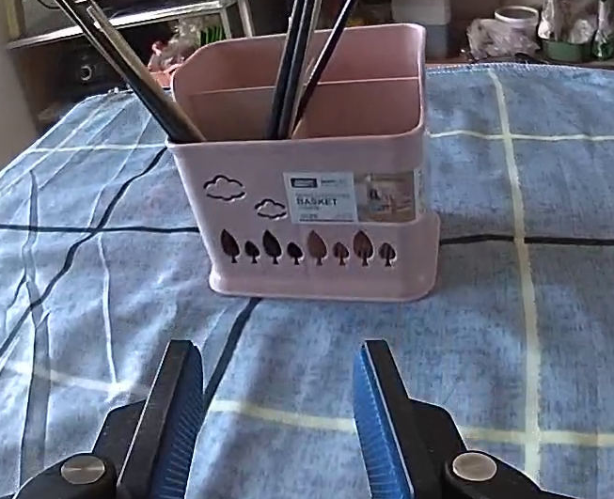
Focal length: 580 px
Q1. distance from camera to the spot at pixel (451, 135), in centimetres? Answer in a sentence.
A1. The spot at pixel (451, 135) is at a depth of 50.0 cm.

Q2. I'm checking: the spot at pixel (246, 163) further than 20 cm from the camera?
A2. Yep

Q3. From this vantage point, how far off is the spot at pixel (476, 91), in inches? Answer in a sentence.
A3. Measured from the camera, the spot at pixel (476, 91) is 22.0 in away.

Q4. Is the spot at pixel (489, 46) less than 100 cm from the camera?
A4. Nope

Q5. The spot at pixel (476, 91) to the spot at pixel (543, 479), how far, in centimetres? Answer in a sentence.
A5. Going straight from the spot at pixel (476, 91) to the spot at pixel (543, 479) covers 42.6 cm.

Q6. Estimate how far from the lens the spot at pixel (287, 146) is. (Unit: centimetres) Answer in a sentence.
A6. The distance from the camera to the spot at pixel (287, 146) is 30.2 cm.

